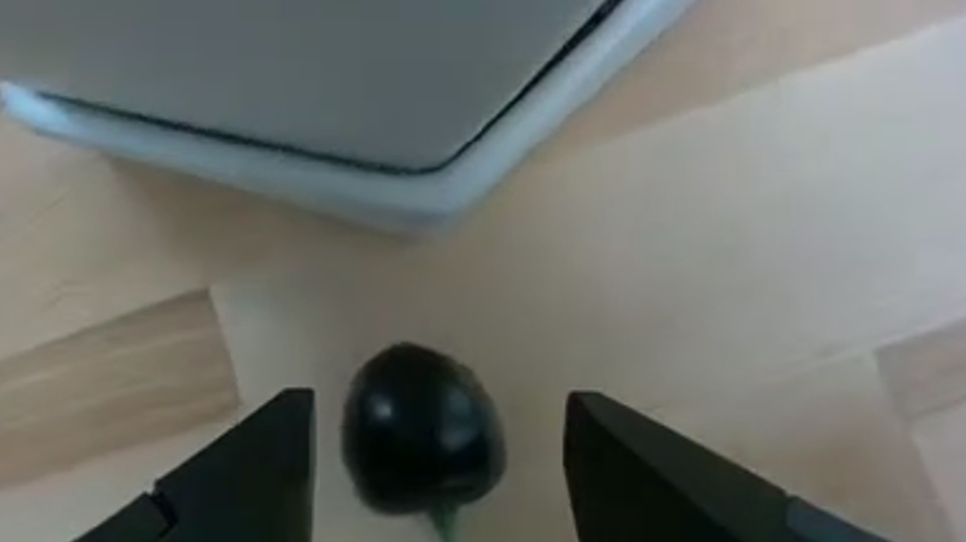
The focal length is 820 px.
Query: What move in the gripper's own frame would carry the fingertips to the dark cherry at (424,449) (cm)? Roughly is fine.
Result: 0 left; 1 down; 1 forward
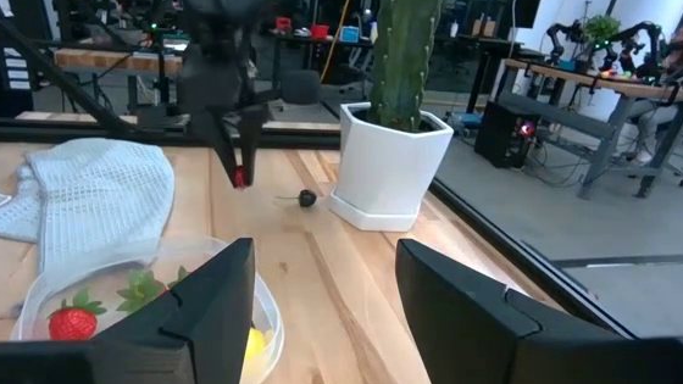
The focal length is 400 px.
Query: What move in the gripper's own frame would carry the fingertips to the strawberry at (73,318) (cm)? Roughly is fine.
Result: 17 left; 13 down; 13 forward
